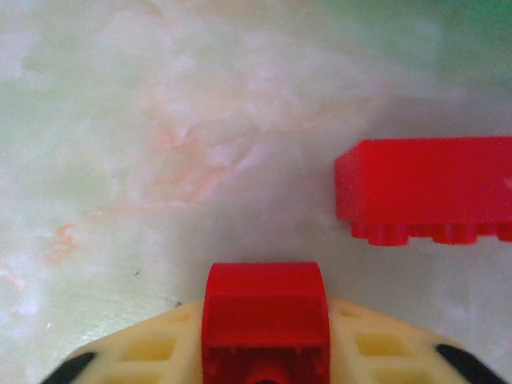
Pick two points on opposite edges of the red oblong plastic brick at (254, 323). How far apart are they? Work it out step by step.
Real size ≈ 3.0 cm
Endpoints: (202, 323), (328, 323)
Size in pixels = 328 − 202 = 126 px
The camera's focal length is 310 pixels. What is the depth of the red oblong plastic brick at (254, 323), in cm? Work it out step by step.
Depth = focal length × real size ÷ size in pixels = 310 × 3.0 ÷ 126 = 7.4 cm
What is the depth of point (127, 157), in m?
0.103
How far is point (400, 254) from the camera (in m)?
0.098
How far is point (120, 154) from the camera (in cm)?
10.3
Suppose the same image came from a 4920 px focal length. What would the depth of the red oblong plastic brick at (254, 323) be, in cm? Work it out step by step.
Depth = focal length × real size ÷ size in pixels = 4920 × 3.0 ÷ 126 = 117.1 cm
